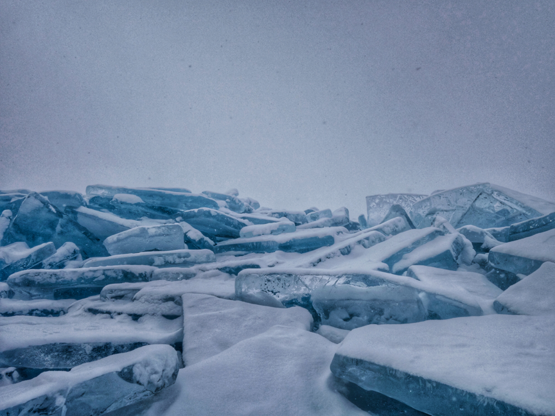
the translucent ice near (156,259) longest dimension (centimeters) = 99
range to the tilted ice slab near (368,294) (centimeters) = 156
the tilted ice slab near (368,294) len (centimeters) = 131
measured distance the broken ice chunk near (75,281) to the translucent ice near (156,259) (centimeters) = 53
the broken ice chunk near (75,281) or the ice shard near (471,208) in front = broken ice chunk
